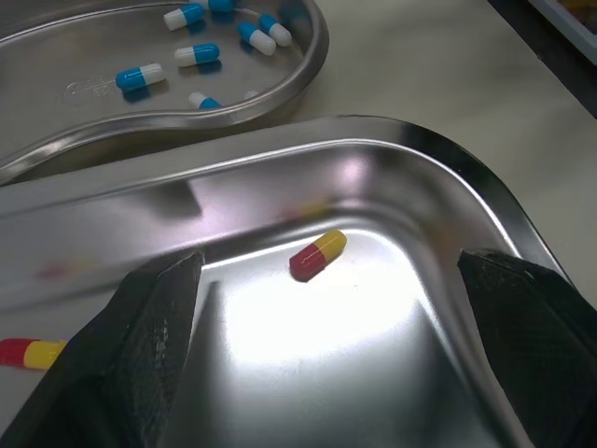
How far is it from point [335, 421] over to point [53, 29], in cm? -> around 20.8cm
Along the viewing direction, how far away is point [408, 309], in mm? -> around 115mm
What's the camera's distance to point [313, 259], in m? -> around 0.117m
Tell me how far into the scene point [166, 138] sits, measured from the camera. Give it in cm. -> around 12.0cm
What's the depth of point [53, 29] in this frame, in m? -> around 0.171m
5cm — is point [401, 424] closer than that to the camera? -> no
